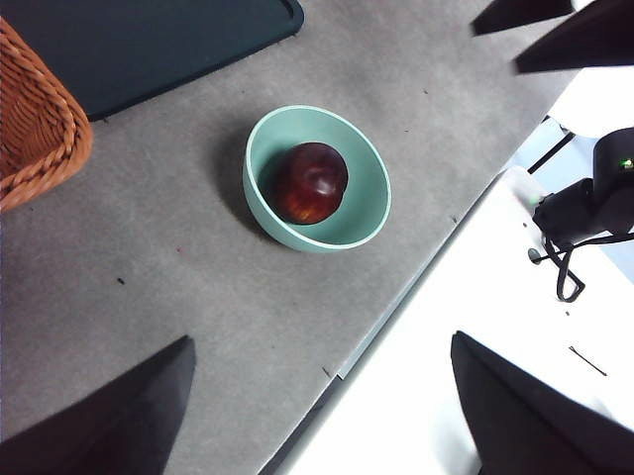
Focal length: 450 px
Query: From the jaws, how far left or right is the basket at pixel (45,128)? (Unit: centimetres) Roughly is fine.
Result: 16 cm left.
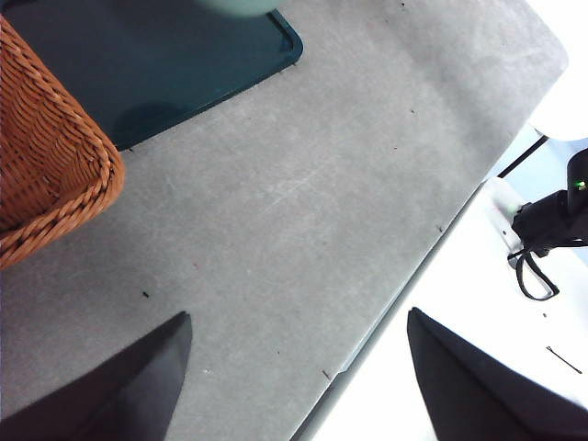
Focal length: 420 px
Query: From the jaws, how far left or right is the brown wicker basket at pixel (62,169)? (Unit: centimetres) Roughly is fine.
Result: 17 cm left.
